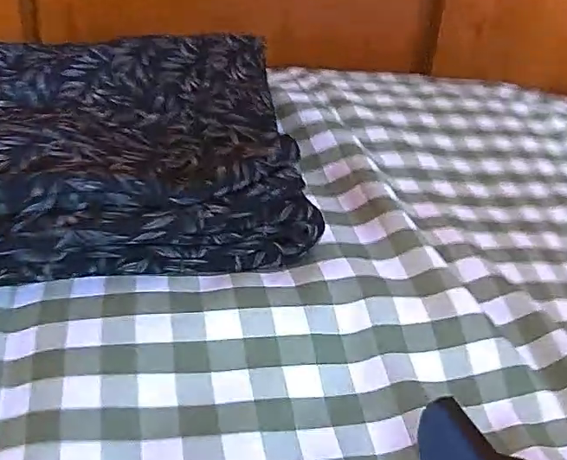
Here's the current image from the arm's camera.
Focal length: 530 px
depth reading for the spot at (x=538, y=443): 194 millimetres
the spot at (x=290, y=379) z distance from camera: 205 millimetres
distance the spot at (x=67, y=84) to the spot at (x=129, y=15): 176 millimetres
